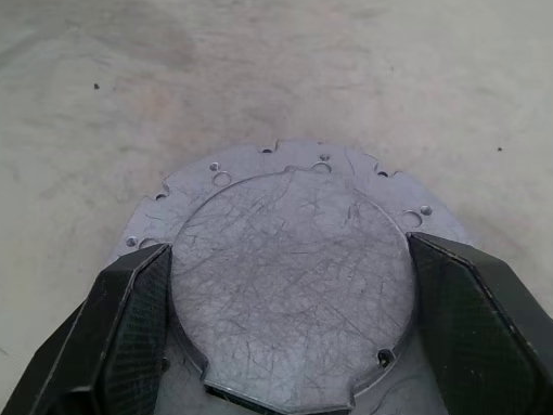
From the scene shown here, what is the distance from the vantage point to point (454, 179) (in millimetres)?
167

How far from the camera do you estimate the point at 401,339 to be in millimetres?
88

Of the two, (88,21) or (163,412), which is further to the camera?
(88,21)

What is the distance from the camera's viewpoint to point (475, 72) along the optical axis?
20.3cm

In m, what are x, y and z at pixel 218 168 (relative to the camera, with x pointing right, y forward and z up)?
(-0.017, 0.122, 0.011)

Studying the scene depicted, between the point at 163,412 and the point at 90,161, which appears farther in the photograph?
the point at 90,161

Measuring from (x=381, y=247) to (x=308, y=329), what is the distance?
0.089 ft

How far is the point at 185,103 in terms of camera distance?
194mm

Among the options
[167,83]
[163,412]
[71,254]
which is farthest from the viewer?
[167,83]

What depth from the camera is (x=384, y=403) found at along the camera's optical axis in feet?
0.269

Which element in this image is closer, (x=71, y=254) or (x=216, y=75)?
(x=71, y=254)

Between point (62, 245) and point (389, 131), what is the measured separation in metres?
0.136

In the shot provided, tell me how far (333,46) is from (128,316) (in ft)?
0.614

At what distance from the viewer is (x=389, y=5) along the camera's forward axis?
0.236 meters

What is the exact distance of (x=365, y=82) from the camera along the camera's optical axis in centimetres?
20.1

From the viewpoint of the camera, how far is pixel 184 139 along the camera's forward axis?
7.11 inches

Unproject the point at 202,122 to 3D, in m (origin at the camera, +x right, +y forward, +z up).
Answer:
(-0.032, 0.187, 0.037)

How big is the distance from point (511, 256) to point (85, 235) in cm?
14.8

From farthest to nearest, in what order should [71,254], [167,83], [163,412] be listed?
1. [167,83]
2. [71,254]
3. [163,412]

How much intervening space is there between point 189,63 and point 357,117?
8.7 centimetres

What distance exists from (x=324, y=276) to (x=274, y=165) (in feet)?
0.129

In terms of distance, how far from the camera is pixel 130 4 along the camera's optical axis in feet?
0.801

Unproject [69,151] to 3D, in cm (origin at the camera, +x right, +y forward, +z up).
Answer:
(-8.7, 17.7, 2.4)
